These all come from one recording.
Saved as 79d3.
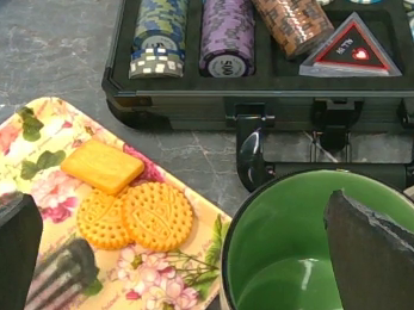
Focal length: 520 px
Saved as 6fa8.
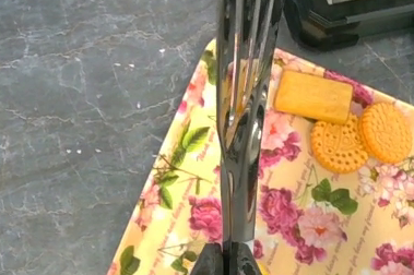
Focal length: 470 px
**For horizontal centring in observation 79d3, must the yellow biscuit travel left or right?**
right

